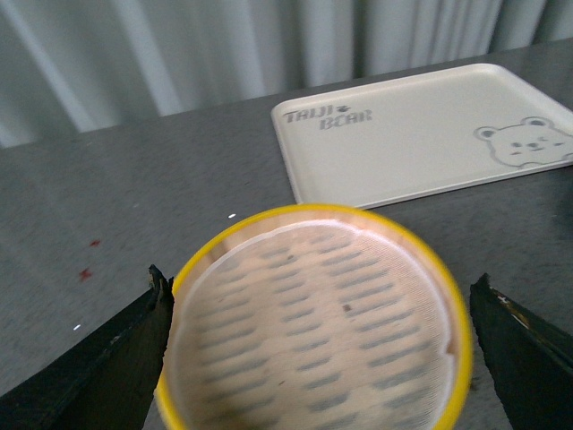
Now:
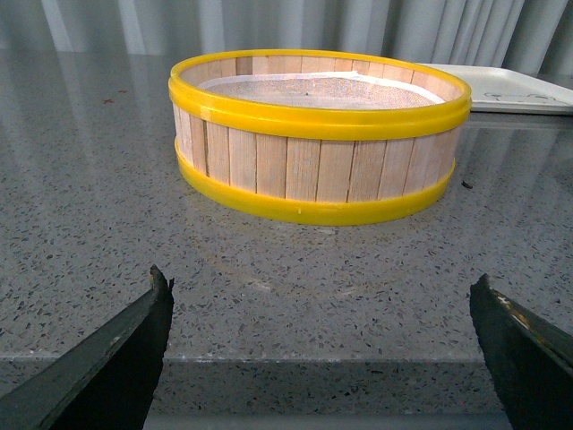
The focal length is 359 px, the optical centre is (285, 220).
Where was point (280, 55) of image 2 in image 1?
[253, 223]
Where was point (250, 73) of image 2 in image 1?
[226, 251]
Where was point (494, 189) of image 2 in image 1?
hidden
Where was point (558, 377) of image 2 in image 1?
on the gripper
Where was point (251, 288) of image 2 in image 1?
out of view
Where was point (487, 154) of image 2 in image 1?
hidden
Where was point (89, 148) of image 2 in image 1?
hidden
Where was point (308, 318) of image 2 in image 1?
out of view
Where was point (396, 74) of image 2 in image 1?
[383, 231]
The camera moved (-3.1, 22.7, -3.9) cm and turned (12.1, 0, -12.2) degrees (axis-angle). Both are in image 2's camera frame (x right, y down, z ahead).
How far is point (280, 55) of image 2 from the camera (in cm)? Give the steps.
Same point in image 1: (253, 223)
Lens distortion: small
Corrected for the turn = (253, 223) rotated by (-12.1, 0, 12.2) degrees = (244, 292)
Parallax in y = 292 − 55 = 237 px
Pixels from centre = 292 − 220 = 72 px
Depth = (focal length × move down − pixels from centre × move ahead) / parallax = (359 × 22.7 − 72 × (-3.9)) / 237 = (8149.3 − (-280.8)) / 237 = 8430.1 / 237 = 35.6 cm
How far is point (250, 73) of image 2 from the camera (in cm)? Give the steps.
Same point in image 1: (226, 251)
Lens distortion: small
Corrected for the turn = (226, 251) rotated by (-12.1, 0, 12.2) degrees = (210, 315)
Parallax in y = 315 − 73 = 242 px
Pixels from centre = 315 − 220 = 95 px
Depth = (focal length × move down − pixels from centre × move ahead) / parallax = (359 × 22.7 − 95 × (-3.9)) / 242 = (8149.3 − (-370.5)) / 242 = 8519.8 / 242 = 35.2 cm
